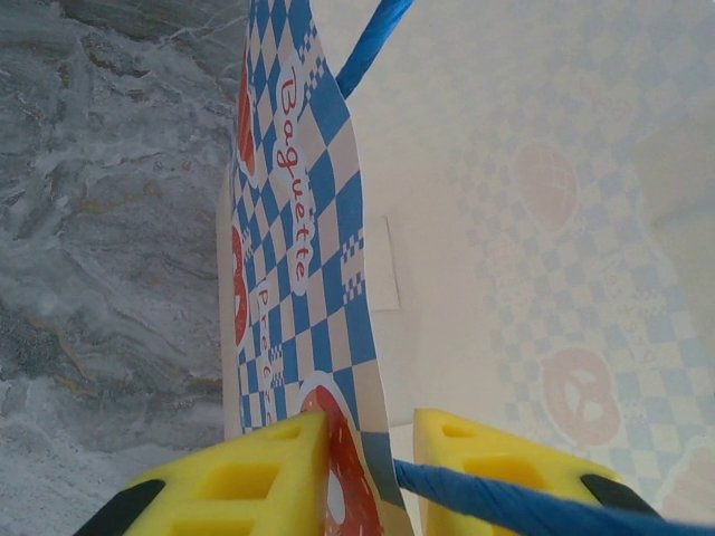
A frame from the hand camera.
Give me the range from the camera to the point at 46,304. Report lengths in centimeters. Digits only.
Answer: 29.3
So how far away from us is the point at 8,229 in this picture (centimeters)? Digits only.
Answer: 29.7
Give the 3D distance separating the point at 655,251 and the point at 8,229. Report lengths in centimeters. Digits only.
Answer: 39.1
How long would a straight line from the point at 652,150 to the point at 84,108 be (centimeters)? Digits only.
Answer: 38.5
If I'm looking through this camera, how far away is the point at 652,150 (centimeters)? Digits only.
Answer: 19.8
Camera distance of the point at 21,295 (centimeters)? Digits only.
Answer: 28.9
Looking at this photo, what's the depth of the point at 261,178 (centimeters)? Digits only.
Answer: 12.5
